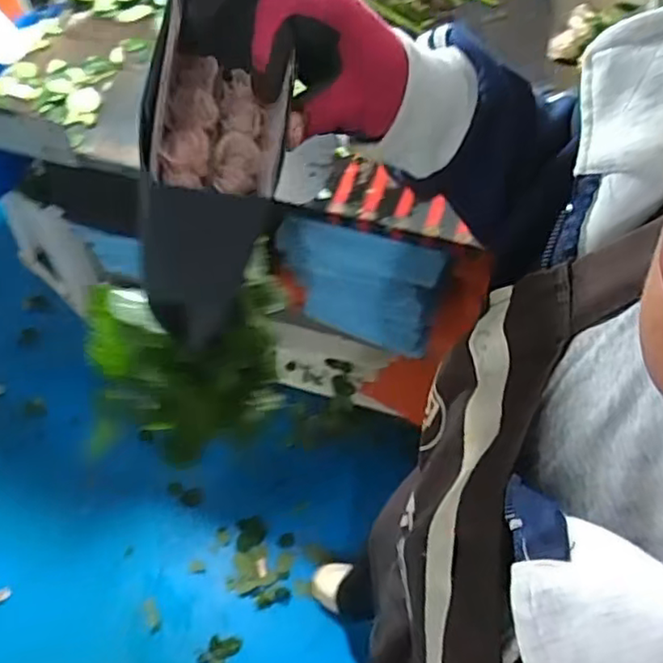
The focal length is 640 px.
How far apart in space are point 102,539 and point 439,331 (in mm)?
928

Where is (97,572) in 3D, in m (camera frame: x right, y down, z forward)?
(-0.537, 0.554, 1.476)

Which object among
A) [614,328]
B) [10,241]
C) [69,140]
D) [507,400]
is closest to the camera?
[614,328]

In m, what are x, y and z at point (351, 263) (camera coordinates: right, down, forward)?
(0.037, -0.125, 1.191)

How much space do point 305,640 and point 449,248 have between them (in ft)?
3.005

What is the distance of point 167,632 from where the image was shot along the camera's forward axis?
54.71 inches

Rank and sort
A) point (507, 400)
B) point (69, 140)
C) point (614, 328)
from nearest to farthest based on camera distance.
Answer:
point (614, 328) < point (507, 400) < point (69, 140)

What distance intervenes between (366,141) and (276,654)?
1.278m

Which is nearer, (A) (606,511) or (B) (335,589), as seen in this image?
(A) (606,511)

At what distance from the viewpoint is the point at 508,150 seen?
44.7 centimetres

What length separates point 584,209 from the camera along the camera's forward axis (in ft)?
0.995

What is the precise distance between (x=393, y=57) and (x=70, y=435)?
146.7cm

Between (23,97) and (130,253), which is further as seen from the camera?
(130,253)

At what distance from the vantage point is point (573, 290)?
0.284 m

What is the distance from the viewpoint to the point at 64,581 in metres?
1.471

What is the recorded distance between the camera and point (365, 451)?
5.124 feet

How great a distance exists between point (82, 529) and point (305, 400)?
62.2 cm

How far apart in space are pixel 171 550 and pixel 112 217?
29.93 inches

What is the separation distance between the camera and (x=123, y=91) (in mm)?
1193

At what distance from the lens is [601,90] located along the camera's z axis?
0.303 m

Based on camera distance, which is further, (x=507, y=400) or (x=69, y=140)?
(x=69, y=140)

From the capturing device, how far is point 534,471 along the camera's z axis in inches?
10.46

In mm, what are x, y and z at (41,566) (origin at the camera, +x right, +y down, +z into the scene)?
(-671, 544, 1489)
